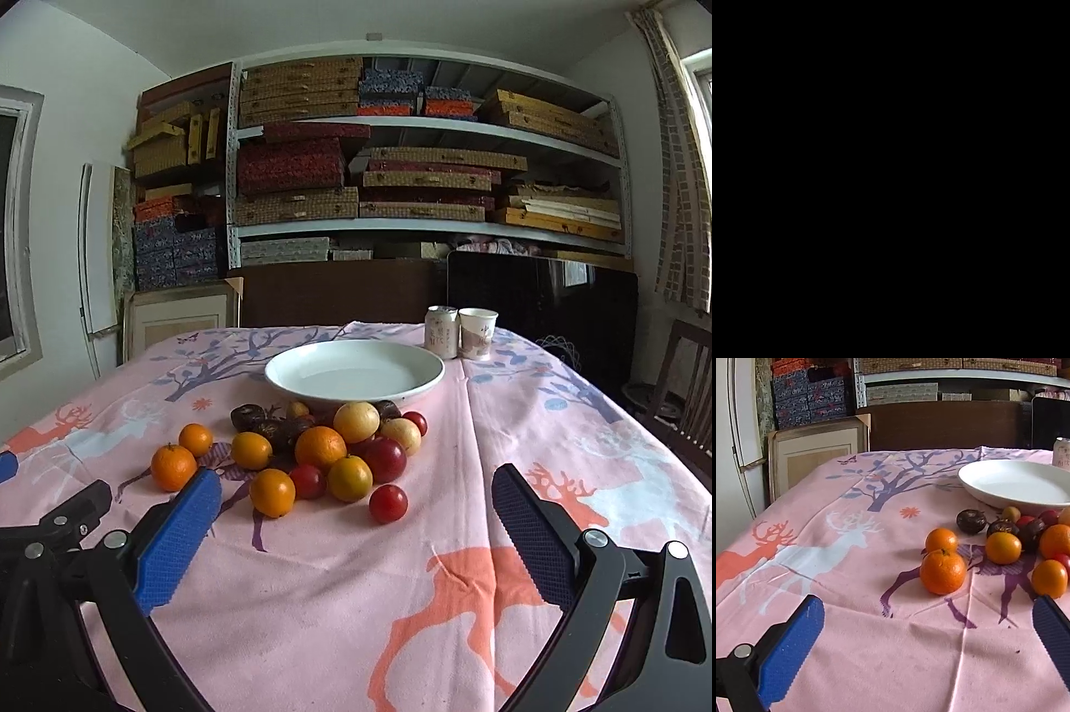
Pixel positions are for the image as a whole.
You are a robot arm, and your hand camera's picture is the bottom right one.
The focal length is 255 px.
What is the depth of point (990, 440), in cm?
126.6
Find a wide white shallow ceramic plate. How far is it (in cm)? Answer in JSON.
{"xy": [1025, 484], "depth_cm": 48.9}
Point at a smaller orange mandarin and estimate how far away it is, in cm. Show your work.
Position in the image: (940, 540)
Endpoints: (925, 540), (957, 539)
Apparent size = √((957 − 925)² + (540 − 539)²) = 32 px
Actual size ≈ 3.6 cm
Distance = focal length × actual size ÷ apparent size = 255 × 3.6 ÷ 32 = 28.7 cm
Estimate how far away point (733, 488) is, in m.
1.087
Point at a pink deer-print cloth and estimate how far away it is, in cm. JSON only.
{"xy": [857, 668], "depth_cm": 17.0}
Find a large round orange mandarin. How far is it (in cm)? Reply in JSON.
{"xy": [943, 572], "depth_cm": 23.1}
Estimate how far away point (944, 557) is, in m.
0.238
